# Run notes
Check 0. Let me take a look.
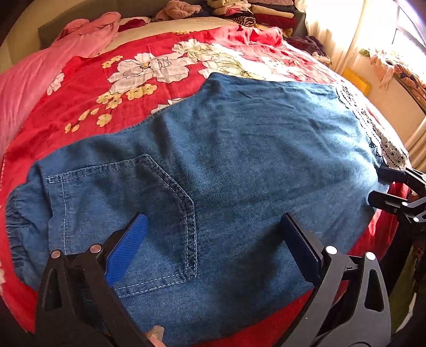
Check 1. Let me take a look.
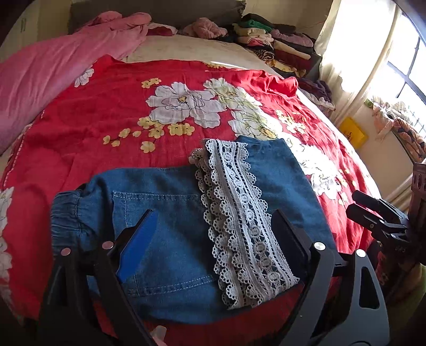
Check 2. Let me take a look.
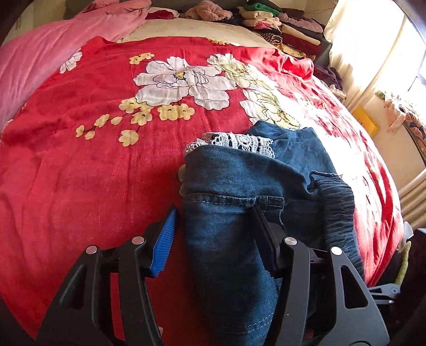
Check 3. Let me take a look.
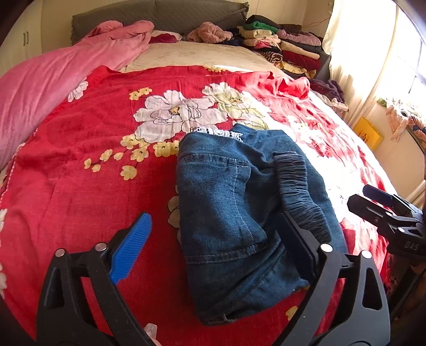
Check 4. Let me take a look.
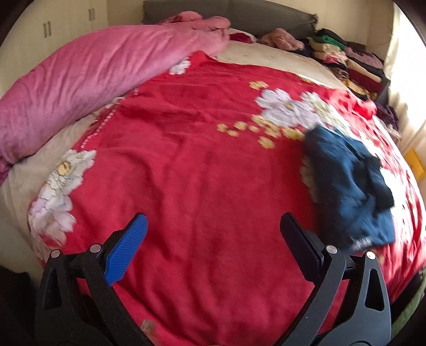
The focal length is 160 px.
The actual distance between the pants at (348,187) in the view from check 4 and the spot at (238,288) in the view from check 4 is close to 17.0 centimetres.
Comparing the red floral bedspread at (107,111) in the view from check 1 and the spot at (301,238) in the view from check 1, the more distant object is the red floral bedspread at (107,111) in the view from check 1.
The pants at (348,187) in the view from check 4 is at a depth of 14.7 centimetres.
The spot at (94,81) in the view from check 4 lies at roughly 26.6 centimetres from the camera.
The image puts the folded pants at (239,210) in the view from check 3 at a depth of 13.4 centimetres.
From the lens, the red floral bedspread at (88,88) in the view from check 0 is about 20.6 centimetres away.
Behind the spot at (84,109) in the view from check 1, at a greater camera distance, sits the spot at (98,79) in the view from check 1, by 10.4 centimetres.
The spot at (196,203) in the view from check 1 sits 17.9 centimetres from the camera.
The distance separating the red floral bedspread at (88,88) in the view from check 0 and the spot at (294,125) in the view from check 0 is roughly 33.4 centimetres.
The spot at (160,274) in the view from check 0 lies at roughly 8.5 centimetres from the camera.
